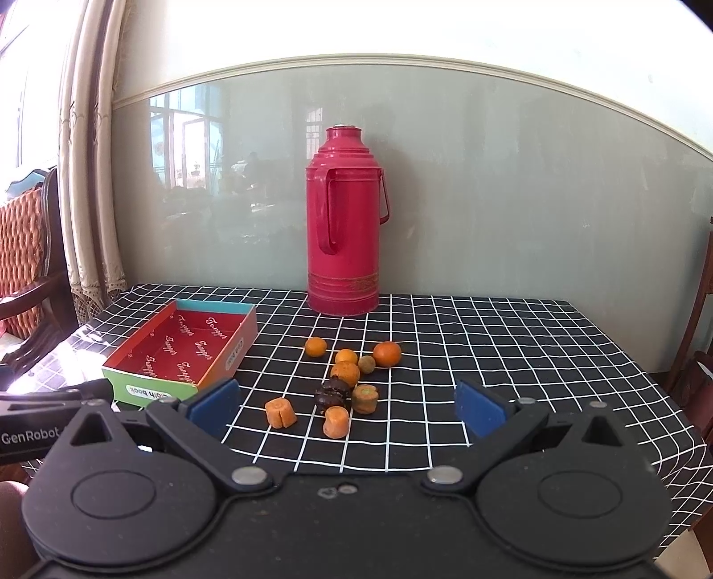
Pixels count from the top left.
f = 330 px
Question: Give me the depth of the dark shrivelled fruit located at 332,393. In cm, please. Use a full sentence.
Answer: The distance between the lens and the dark shrivelled fruit located at 332,393 is 38 cm.

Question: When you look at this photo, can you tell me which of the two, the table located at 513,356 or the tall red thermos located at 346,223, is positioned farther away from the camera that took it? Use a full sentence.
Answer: Of the table located at 513,356 and the tall red thermos located at 346,223, the one sitting further away is the tall red thermos.

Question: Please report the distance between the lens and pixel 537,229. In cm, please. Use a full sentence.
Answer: Pixel 537,229 appears at a camera distance of 67 cm.

